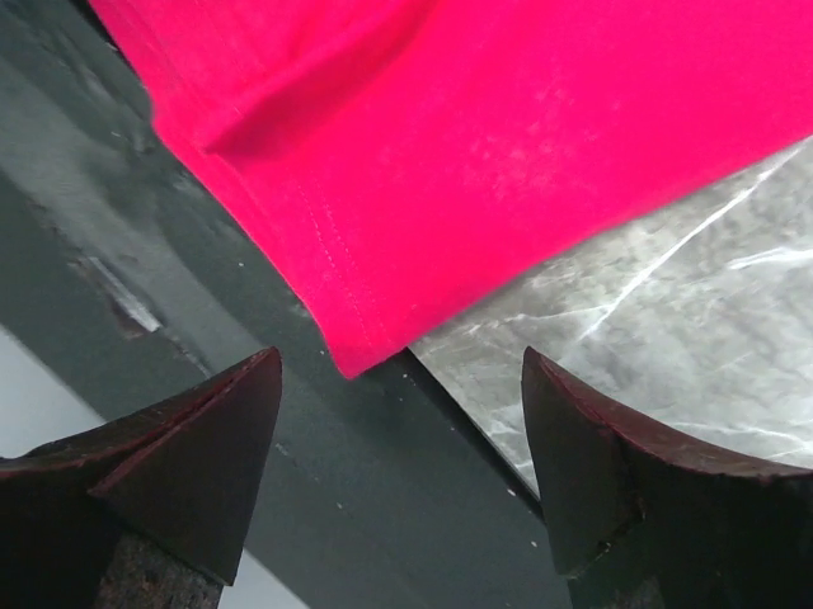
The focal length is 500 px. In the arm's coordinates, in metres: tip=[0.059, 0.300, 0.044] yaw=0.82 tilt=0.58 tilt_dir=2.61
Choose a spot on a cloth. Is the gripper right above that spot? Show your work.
Cloth: pixel (408, 151)
Going straight down, the gripper lands at: (410, 337)
Gap right in the picture: about -0.001 m
Gap up in the picture: about 0.061 m
Picture right, in the arm's axes = (cos(yaw), sin(yaw)) = (cos(0.82), sin(0.82)) = (0.682, 0.731)
Picture up, in the arm's axes = (-sin(yaw), cos(yaw)) = (-0.731, 0.682)
Move = gap right * picture right + gap up * picture up = -0.001 * (0.682, 0.731) + 0.061 * (-0.731, 0.682) = (-0.045, 0.041) m
Target = tip + move = (0.059, 0.300) + (-0.045, 0.041) = (0.014, 0.341) m
Distance to move = sqrt((-0.045)^2 + 0.041^2) = 0.061 m
Lined up (within 0.02 m)? 0.061 >= 0.02, so no
